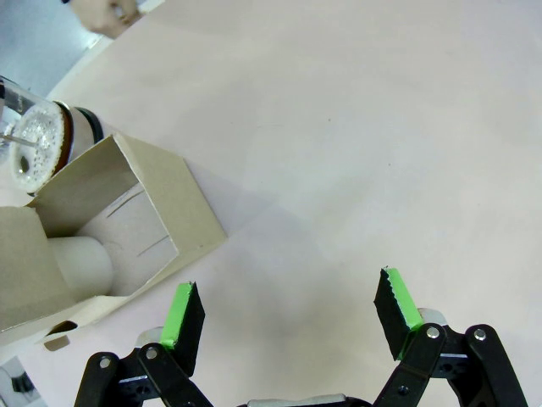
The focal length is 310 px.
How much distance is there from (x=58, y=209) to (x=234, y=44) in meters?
0.209

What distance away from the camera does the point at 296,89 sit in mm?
243

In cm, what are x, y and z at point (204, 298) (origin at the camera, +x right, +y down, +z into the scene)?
(-5.5, 7.5, 24.6)

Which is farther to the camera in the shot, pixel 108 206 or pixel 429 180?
pixel 108 206

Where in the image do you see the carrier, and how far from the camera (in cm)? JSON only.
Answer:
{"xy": [119, 213], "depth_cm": 26.0}

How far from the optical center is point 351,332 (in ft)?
0.746

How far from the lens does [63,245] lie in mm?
213

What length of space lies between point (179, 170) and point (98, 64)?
0.185 meters

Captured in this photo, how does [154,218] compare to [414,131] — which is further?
[154,218]

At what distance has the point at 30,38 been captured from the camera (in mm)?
1349

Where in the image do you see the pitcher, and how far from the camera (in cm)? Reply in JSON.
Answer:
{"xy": [38, 144], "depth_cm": 18.2}

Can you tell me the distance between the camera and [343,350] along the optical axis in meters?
0.227

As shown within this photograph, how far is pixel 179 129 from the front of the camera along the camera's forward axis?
0.840 ft

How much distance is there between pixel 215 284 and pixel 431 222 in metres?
0.182

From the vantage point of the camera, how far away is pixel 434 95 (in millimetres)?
226

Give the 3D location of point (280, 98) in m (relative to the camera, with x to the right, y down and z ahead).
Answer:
(0.008, -0.091, 0.245)

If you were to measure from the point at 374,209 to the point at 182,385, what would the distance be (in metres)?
0.194

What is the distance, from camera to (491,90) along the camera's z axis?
0.712 feet
